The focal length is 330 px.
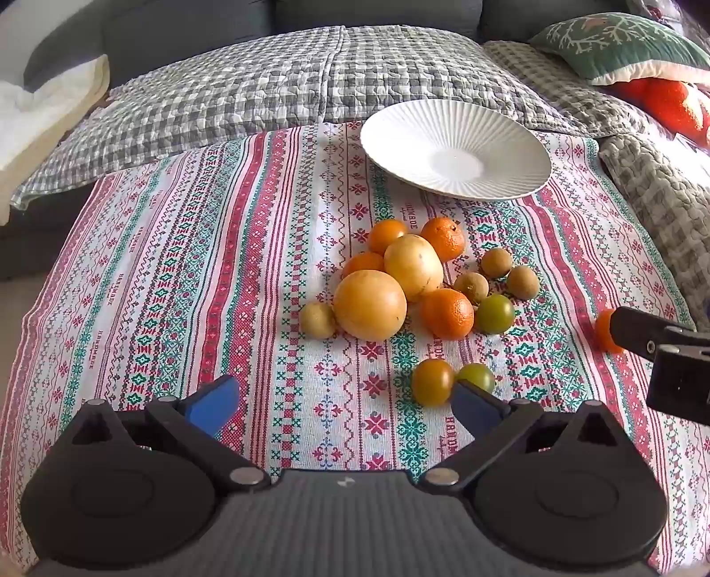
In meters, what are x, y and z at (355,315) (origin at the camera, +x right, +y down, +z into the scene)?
(0.007, 0.007, 0.213)

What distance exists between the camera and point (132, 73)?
0.669 metres

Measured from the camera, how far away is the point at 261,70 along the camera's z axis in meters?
0.412

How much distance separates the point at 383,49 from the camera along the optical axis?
0.483m

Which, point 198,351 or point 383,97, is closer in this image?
point 198,351

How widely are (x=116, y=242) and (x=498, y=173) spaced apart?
1.486ft

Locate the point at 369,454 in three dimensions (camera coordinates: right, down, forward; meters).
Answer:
(0.015, 0.094, 0.191)

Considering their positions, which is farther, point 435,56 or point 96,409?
point 435,56

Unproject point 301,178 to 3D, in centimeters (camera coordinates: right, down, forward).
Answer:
(-4.7, -13.4, 33.6)

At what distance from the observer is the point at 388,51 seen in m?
0.472

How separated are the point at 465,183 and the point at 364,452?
0.889ft

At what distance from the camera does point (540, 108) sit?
345mm

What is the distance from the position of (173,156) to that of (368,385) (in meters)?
0.432

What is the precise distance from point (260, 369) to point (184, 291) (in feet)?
0.376

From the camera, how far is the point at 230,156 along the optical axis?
1.258 feet

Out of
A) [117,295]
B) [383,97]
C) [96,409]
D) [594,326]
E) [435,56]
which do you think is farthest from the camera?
[435,56]

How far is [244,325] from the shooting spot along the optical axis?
0.810 ft

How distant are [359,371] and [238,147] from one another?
1.096 feet

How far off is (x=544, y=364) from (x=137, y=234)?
0.428 meters

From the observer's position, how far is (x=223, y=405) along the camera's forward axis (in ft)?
0.392

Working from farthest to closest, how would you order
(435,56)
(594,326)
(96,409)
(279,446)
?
1. (435,56)
2. (594,326)
3. (279,446)
4. (96,409)

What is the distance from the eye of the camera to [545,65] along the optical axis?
0.460 m
